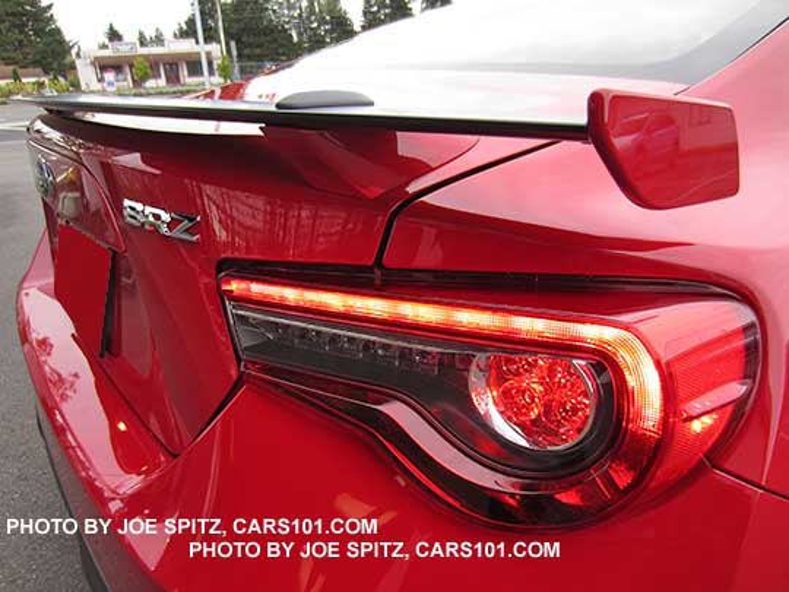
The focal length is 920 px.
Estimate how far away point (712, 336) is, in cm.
78.7
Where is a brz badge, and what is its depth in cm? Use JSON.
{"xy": [159, 221], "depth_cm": 99.4}
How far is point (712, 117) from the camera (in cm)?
73.3
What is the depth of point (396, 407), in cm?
86.8
